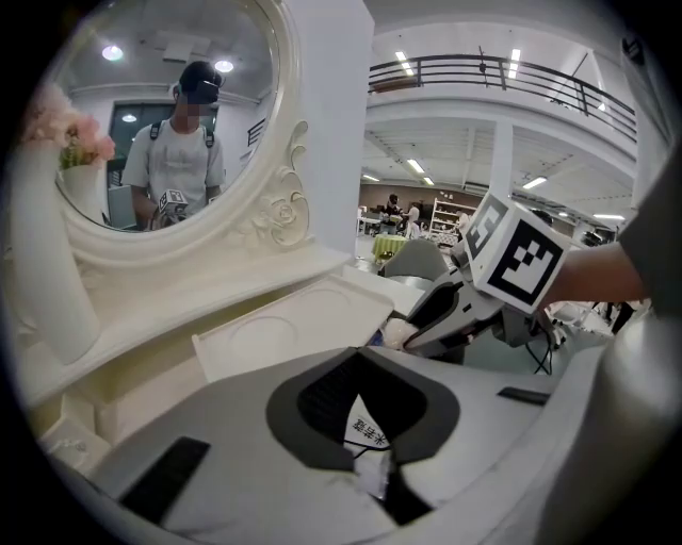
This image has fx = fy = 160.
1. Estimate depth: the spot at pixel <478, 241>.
11.2 cm from the camera.
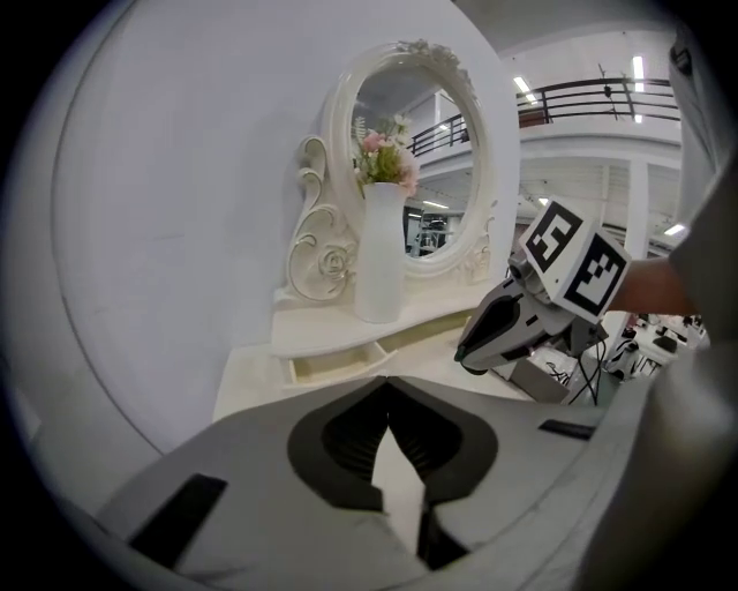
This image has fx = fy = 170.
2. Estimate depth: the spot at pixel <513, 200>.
62.4 cm from the camera.
